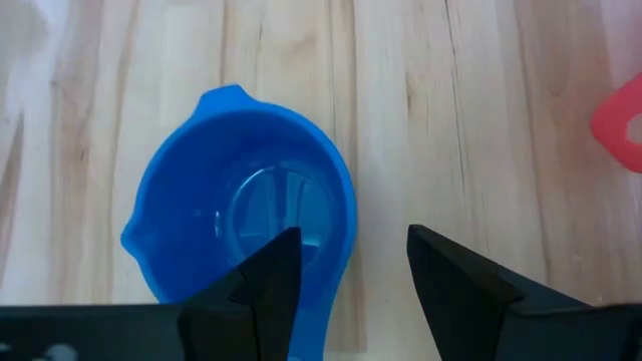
Prompt: Is the blue cup at (x=246, y=176) at a distance of less than 3 cm from the tips of the gripper fingers? Format: JSON
Response: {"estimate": false}

